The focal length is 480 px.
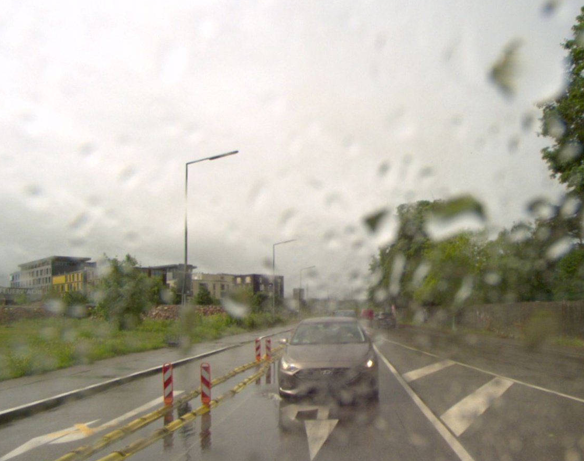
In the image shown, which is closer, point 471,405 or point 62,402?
point 471,405

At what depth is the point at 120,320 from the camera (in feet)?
104

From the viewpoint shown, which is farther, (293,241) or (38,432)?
(293,241)

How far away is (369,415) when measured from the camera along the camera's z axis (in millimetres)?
7150

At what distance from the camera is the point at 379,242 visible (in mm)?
59244

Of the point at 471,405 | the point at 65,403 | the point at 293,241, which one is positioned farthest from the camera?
the point at 293,241

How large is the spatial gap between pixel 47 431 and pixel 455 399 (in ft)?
22.0

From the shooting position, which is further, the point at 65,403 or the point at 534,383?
the point at 534,383

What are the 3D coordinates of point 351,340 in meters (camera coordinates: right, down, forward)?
(1.30, 2.29, 9.67)

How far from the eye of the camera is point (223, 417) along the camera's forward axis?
7.47 meters

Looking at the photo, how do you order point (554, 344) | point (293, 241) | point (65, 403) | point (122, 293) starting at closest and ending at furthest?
1. point (65, 403)
2. point (554, 344)
3. point (122, 293)
4. point (293, 241)

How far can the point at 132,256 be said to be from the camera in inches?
1291

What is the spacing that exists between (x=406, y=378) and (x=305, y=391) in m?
4.31

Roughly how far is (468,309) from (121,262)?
80.8 feet

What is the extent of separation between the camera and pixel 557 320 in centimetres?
2152

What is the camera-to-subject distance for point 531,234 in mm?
75898

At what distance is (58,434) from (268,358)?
26.4 feet

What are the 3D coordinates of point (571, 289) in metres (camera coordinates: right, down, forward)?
(41.79, 8.54, 66.32)

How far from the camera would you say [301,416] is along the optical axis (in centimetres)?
731

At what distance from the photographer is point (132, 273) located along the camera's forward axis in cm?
3281

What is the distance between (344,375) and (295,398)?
1047 mm

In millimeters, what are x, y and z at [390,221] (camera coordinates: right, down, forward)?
(13001, -1009, 61030)

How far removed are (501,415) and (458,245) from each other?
99.8ft
